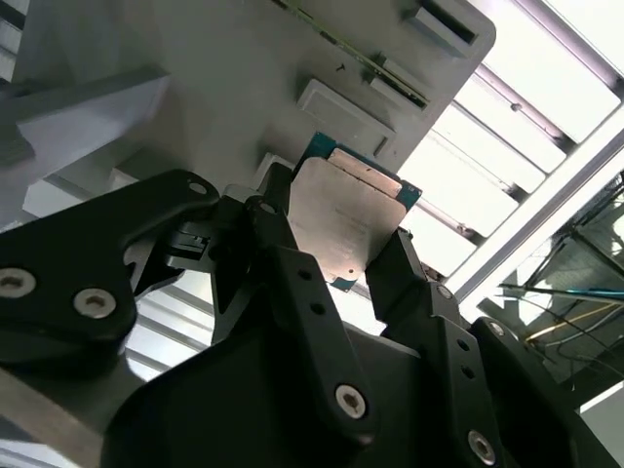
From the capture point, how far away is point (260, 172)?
0.227 metres

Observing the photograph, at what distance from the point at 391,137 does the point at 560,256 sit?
1249mm

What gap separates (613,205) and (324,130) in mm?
1279

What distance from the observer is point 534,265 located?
48.17 inches

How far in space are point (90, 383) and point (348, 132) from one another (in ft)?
0.601

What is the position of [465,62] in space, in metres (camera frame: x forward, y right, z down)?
(0.210, 0.085, -0.092)

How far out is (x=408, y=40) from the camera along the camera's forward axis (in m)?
0.206

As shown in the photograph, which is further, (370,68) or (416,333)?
(370,68)

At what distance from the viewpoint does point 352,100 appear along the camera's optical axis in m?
0.220

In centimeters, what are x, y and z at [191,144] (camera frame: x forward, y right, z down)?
(23.2, -7.2, -5.2)

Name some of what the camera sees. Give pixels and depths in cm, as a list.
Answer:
- cpu (347, 210): 14.2 cm

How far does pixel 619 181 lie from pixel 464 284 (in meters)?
1.126

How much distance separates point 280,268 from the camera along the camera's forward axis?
0.289ft

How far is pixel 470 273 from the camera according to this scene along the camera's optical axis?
282 mm

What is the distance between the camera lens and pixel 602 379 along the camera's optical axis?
110.8 centimetres

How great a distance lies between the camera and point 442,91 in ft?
0.713

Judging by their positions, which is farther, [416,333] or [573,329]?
[573,329]

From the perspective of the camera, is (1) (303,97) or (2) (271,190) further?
(1) (303,97)
